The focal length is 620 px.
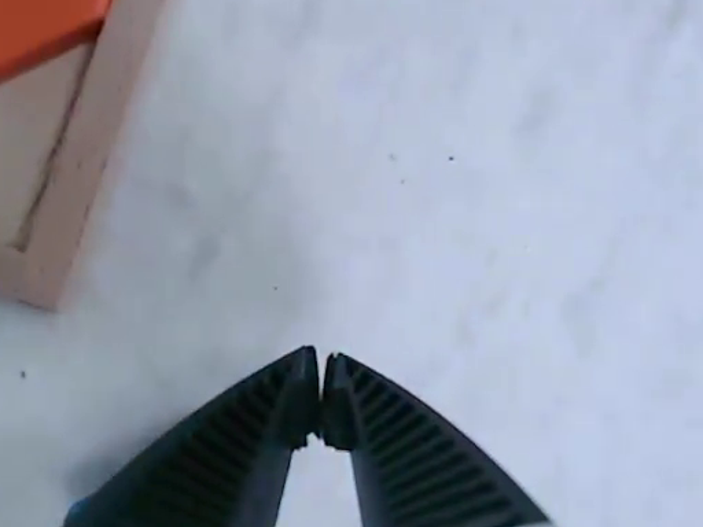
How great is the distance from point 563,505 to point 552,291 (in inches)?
2.09

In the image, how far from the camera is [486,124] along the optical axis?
0.15 meters

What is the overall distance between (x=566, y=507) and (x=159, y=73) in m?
0.14

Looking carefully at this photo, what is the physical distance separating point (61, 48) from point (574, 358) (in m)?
0.14

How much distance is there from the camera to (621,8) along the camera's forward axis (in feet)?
0.49

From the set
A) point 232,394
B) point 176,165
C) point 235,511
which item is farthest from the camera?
point 176,165

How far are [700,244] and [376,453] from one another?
105 mm

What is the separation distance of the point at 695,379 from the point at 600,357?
2.5 centimetres

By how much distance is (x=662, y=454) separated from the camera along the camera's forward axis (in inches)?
6.08

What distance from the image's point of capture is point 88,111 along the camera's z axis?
0.13m

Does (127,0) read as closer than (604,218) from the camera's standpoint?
Yes

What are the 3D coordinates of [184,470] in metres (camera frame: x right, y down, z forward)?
(-0.025, 0.031, 0.092)

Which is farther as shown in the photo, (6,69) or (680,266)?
(680,266)

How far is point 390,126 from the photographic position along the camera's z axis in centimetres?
14.4

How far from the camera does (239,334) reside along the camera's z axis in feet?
0.47

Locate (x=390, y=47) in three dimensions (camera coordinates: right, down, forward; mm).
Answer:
(9, -50, 144)

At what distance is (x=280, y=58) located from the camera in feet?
0.46

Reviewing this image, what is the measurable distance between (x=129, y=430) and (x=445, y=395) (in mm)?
74

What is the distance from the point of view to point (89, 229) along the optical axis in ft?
0.45

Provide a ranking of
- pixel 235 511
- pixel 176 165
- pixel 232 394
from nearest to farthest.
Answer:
1. pixel 235 511
2. pixel 232 394
3. pixel 176 165

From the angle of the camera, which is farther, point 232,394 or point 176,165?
point 176,165

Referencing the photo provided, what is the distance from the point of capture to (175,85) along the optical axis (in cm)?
13.9

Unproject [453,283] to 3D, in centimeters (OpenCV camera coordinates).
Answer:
(2.4, 0.5, 14.7)
